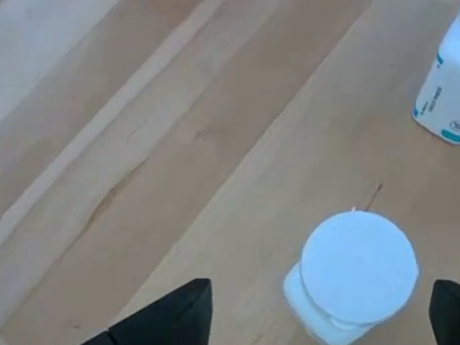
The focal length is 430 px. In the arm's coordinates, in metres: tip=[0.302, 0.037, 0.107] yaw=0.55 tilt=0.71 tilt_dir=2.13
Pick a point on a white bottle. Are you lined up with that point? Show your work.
White bottle: pixel (355, 274)
Going straight down, the gripper lands at: (311, 332)
Error right in the image ≈ 0.015 m
Error up in the image ≈ 0.017 m
Image right, in the arm's axes = (cos(yaw), sin(yaw)) = (cos(0.55), sin(0.55)) = (0.853, 0.523)
Image up, in the arm's axes = (-sin(yaw), cos(yaw)) = (-0.523, 0.853)
Move = error right · image right + error up · image up = 0.015 · (0.853, 0.523) + 0.017 · (-0.523, 0.853) = (0.004, 0.022) m
New position = tip + move = (0.302, 0.037) + (0.004, 0.022) = (0.306, 0.059) m
Distance to move = √(0.004² + 0.022²) = 0.022 m
Lined up (within 0.02 m)? 0.022 ≥ 0.02, so no
